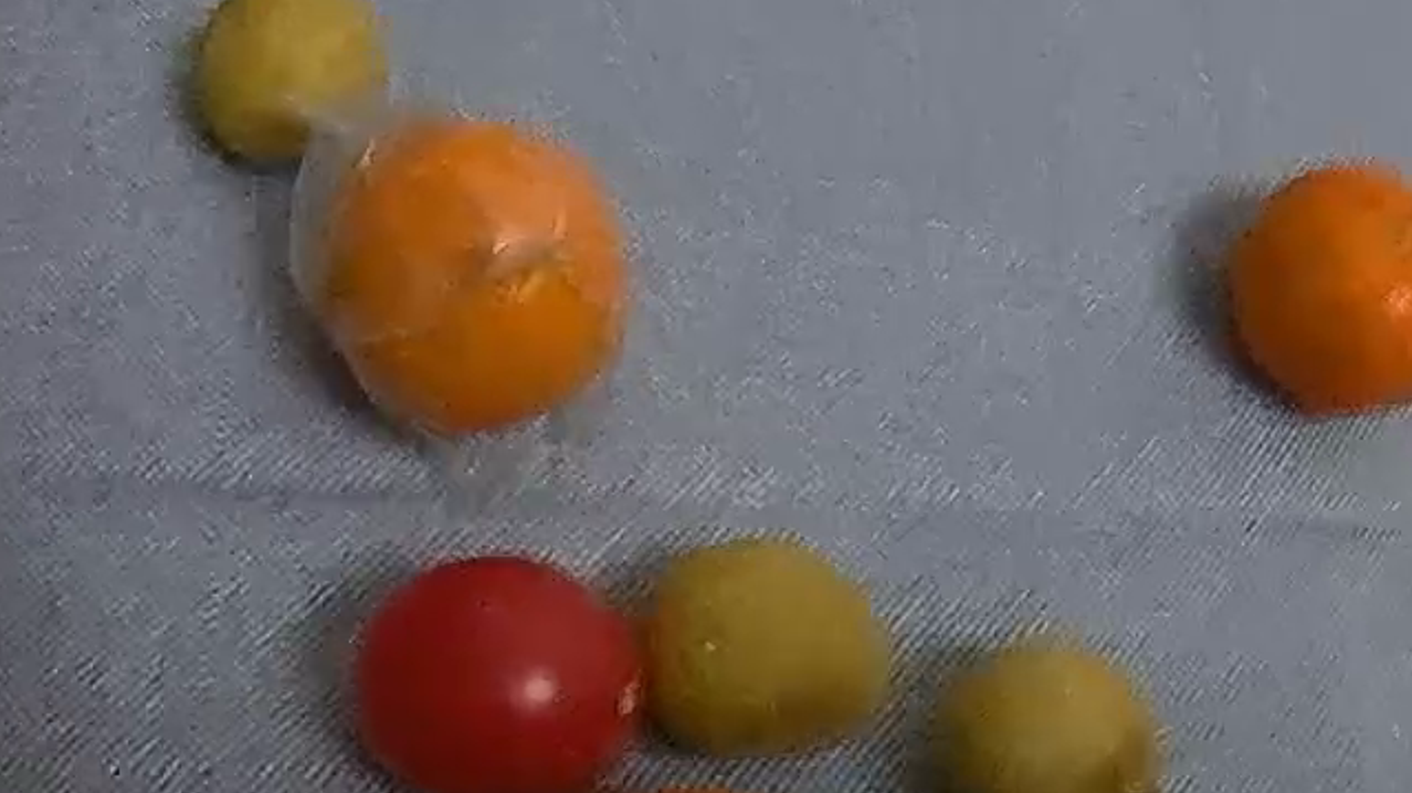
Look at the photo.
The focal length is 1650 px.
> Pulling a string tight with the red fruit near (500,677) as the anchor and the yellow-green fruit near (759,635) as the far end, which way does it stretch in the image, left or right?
right
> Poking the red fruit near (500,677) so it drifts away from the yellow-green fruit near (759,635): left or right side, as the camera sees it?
right
